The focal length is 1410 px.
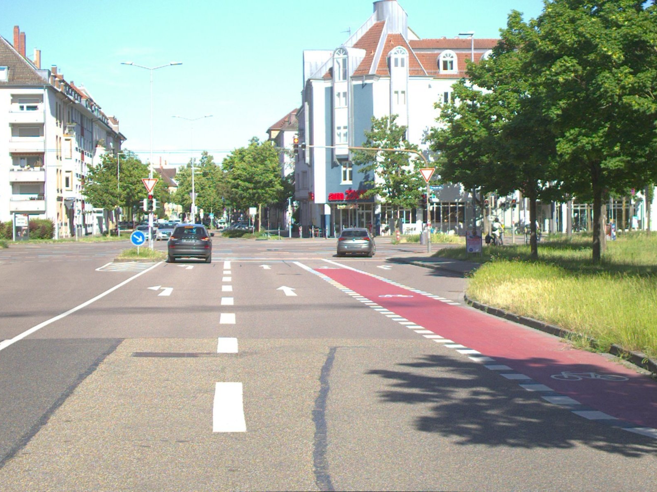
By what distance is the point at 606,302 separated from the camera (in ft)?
66.0

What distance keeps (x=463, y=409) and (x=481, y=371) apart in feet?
10.4

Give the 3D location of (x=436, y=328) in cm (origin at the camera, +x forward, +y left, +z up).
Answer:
(2177, -167, -127)

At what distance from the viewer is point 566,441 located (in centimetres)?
1013

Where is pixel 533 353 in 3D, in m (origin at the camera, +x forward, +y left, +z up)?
(17.34, -2.53, -1.31)

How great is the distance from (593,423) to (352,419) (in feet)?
6.29

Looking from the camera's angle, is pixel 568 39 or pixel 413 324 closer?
pixel 413 324

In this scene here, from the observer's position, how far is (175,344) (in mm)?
18054

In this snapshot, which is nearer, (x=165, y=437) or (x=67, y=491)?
(x=67, y=491)

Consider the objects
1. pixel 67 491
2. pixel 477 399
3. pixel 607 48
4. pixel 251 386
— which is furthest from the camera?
pixel 607 48

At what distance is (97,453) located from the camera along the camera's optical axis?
9.60 m

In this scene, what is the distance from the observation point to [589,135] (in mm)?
36377

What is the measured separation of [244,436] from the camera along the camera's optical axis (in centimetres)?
1043

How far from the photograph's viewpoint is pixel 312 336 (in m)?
19.8

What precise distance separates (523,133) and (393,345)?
26.5 meters

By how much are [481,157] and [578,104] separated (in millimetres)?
16576

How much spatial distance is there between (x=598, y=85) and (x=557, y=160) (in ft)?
22.9

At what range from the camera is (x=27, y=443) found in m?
9.90

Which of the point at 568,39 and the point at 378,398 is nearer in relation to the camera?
the point at 378,398

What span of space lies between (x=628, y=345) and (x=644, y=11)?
2120 centimetres

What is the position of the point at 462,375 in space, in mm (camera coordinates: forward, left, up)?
(14632, -1396, -1340)

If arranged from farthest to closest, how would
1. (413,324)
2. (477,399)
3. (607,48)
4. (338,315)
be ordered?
(607,48)
(338,315)
(413,324)
(477,399)

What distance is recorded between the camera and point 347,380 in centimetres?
1406
